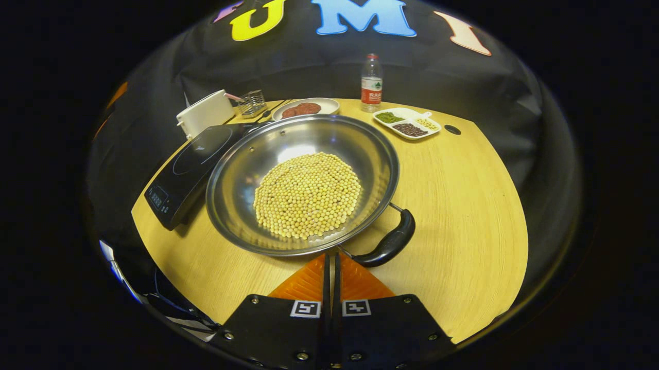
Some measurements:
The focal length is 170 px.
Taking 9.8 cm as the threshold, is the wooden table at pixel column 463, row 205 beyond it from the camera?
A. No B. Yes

B

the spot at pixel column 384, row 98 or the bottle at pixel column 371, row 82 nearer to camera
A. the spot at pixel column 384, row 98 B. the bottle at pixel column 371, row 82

B

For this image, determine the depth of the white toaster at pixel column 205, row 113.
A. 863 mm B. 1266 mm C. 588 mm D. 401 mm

D

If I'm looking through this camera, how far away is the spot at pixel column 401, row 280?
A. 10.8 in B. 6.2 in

B

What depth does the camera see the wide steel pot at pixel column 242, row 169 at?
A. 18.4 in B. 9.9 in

B

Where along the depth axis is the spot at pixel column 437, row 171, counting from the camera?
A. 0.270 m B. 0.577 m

A

